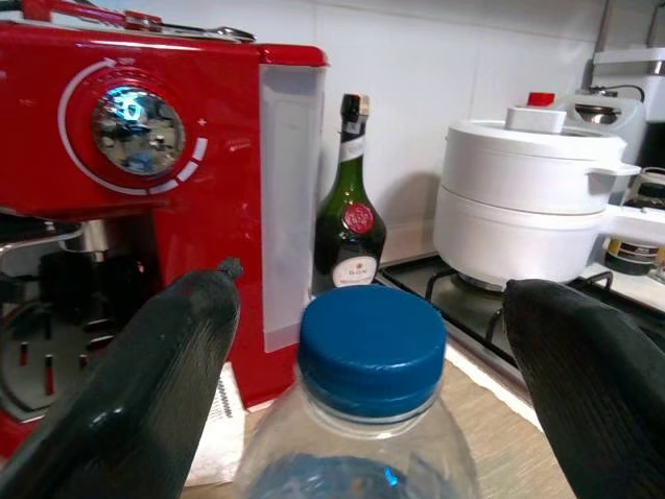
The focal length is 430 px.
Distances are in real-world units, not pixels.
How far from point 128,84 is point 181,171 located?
0.175 feet

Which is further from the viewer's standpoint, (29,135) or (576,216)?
(576,216)

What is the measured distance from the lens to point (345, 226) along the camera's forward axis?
485 millimetres

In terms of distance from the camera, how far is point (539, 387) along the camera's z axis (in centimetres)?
8.4

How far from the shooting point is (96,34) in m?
0.21

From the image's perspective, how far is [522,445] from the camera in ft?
1.10

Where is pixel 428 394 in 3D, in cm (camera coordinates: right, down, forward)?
(2.0, 3.0, 8.8)

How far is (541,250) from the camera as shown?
45.0 cm

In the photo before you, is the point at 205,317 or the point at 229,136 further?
the point at 229,136

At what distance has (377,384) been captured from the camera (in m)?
0.08

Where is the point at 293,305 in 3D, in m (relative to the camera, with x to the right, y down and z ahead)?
(-0.030, 0.043, 0.334)

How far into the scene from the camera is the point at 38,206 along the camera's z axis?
0.22m

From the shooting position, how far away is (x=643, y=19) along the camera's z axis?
81.2cm

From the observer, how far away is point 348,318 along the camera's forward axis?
92mm

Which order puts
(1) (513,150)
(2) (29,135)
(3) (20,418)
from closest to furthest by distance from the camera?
(2) (29,135)
(3) (20,418)
(1) (513,150)

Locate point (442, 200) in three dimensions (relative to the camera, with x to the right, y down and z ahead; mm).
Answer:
(133, -59, 515)

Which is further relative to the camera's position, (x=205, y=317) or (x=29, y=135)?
(x=29, y=135)

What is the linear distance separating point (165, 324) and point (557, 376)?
0.07 m

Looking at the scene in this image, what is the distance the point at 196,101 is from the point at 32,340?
0.21 m

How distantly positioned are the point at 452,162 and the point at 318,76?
0.25 m

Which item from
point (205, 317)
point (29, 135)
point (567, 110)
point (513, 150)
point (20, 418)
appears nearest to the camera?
point (205, 317)

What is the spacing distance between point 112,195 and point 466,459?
0.720ft

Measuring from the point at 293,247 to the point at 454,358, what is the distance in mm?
227
